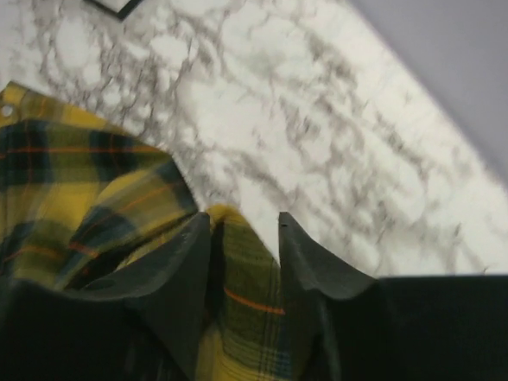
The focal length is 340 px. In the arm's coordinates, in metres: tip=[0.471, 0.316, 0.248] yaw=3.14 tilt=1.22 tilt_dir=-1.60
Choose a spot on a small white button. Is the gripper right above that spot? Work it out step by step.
Small white button: pixel (8, 109)
Where the gripper would land: (237, 267)
Error right in the picture ≈ -0.263 m
Error up in the picture ≈ 0.174 m
Picture right, in the arm's axes = (cos(yaw), sin(yaw)) = (cos(3.14), sin(3.14)) = (-1.000, 0.002)
Picture up, in the arm's axes = (-sin(yaw), cos(yaw)) = (-0.002, -1.000)
Move = error right · picture right + error up · picture up = -0.263 · (-1.000, 0.002) + 0.174 · (-0.002, -1.000) = (0.263, -0.175) m
Target = tip + move = (0.471, 0.316) + (0.263, -0.175) = (0.734, 0.141) m
Distance to move = √(0.263² + (-0.175)²) = 0.316 m
Lined up (within 0.02 m)? 0.316 ≥ 0.02, so no
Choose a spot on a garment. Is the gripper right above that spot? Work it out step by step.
Garment: pixel (79, 199)
Where the gripper would land: (237, 267)
Error right in the picture ≈ -0.168 m
Error up in the picture ≈ 0.069 m
Picture right, in the arm's axes = (cos(yaw), sin(yaw)) = (cos(3.14), sin(3.14)) = (-1.000, 0.002)
Picture up, in the arm's axes = (-sin(yaw), cos(yaw)) = (-0.002, -1.000)
Move = error right · picture right + error up · picture up = -0.168 · (-1.000, 0.002) + 0.069 · (-0.002, -1.000) = (0.168, -0.069) m
Target = tip + move = (0.471, 0.316) + (0.168, -0.069) = (0.639, 0.247) m
Distance to move = √(0.168² + (-0.069)²) = 0.182 m
Lined up (within 0.02 m)? 0.182 ≥ 0.02, so no
